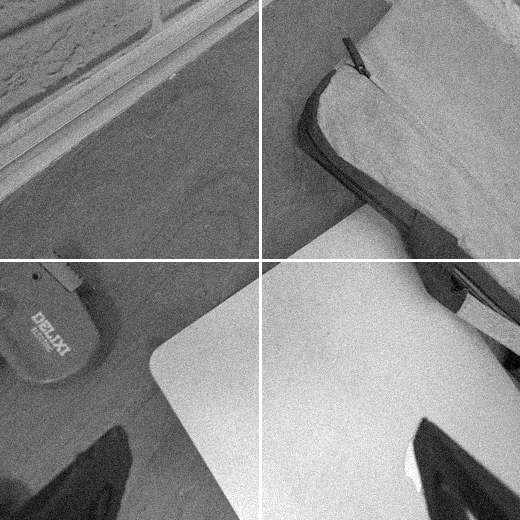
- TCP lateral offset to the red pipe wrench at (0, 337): 13.0 centimetres left
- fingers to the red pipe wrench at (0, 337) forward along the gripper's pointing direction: 4.6 centimetres
